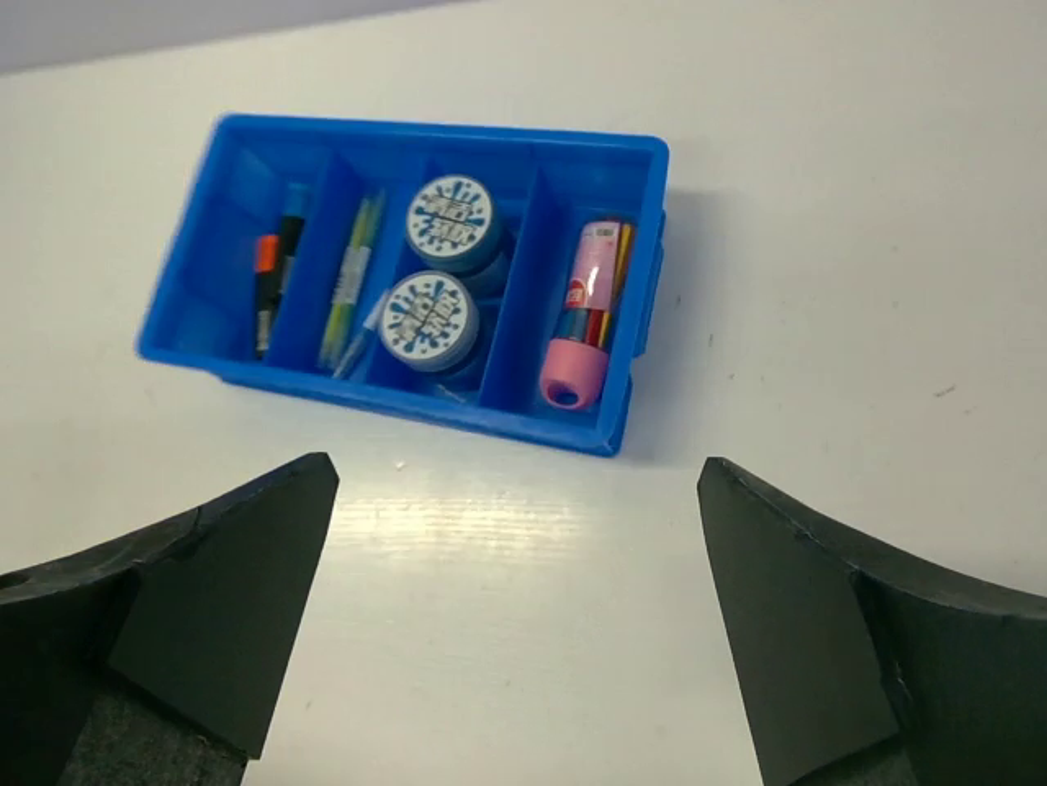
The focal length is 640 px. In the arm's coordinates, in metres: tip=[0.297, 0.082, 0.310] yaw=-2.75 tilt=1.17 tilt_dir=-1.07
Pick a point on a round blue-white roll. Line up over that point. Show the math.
Round blue-white roll: pixel (455, 230)
Where the gripper would land: (641, 541)
Error right in the picture ~ -0.105 m
Error up in the picture ~ 0.197 m
Picture right, in the arm's axes = (cos(yaw), sin(yaw)) = (cos(-2.75), sin(-2.75)) = (-0.924, -0.382)
Picture up, in the arm's axes = (-sin(yaw), cos(yaw)) = (0.382, -0.924)
Move = error right * picture right + error up * picture up = -0.105 * (-0.924, -0.382) + 0.197 * (0.382, -0.924) = (0.172, -0.142) m
New position = tip + move = (0.297, 0.082) + (0.172, -0.142) = (0.469, -0.060) m
Distance to move = sqrt(0.172**2 + (-0.142)**2) = 0.223 m
Lined up already (within 0.02 m)? 0.223 >= 0.02, so no
